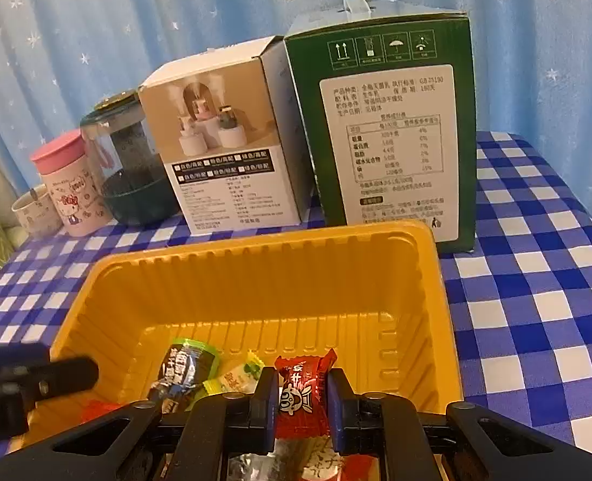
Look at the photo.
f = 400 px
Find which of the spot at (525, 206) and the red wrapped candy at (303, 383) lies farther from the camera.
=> the spot at (525, 206)
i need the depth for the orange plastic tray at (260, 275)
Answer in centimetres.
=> 29.8 cm
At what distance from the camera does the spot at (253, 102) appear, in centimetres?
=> 35.8 cm
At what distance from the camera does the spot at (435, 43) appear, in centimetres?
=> 23.9 cm
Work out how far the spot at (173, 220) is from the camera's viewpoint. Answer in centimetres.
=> 50.5 cm
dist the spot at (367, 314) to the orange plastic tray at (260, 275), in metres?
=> 0.086 m
